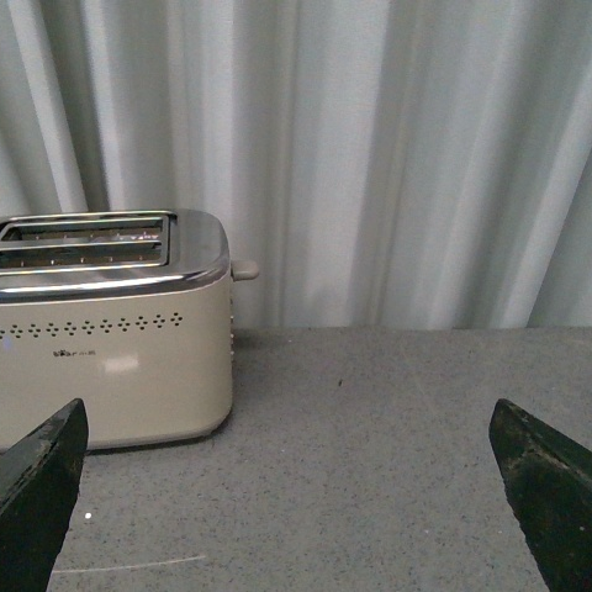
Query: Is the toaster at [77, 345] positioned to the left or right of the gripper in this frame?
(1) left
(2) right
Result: 1
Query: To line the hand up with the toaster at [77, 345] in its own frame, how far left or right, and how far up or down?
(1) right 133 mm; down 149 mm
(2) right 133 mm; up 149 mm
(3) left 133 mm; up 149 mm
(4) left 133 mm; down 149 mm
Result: 4
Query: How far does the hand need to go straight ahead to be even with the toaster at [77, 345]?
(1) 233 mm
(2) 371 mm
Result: 1
